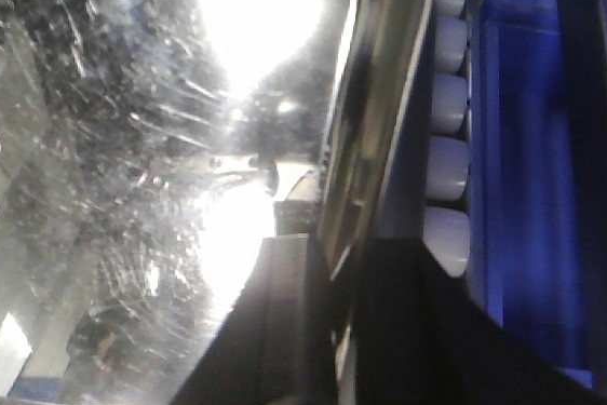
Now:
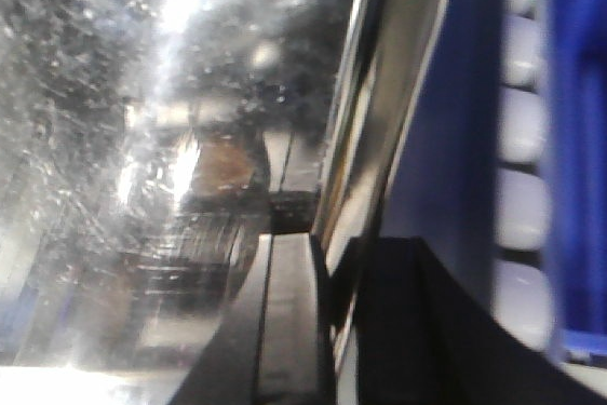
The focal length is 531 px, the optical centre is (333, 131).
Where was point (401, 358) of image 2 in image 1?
on the gripper
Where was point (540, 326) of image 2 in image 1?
hidden
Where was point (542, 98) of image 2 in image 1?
[477, 143]
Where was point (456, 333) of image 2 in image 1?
on the gripper
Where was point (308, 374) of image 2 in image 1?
on the gripper
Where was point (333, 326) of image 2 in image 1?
on the gripper
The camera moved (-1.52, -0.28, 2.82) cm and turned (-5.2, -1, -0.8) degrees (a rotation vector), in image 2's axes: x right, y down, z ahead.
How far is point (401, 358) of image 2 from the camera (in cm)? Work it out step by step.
Match in image 1: it moves with the camera, so can't triangulate
Estimated depth: about 7.8 cm
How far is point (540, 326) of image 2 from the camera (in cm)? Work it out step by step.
Match in image 1: hidden, so can't triangulate
Estimated depth: about 18.7 cm
